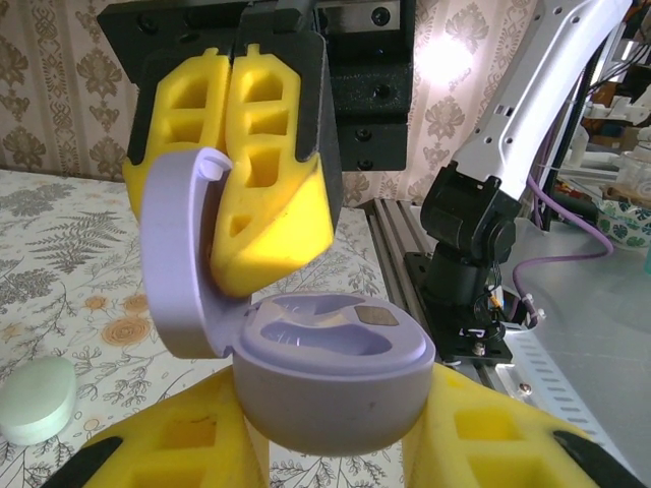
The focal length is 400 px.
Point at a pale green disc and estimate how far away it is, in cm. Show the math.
Position in the image: (39, 398)
Edge pixels: (38, 358), (38, 442)
Apparent span = 442 − 358 = 84 px
Actual span ≈ 5.8 cm
Distance from the camera = focal length × actual span ÷ apparent span = 400 × 5.8 ÷ 84 = 27.6 cm
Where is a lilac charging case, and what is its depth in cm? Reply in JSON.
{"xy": [331, 377], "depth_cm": 6.1}
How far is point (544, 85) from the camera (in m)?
0.34
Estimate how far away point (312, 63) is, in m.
0.10
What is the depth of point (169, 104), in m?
0.11
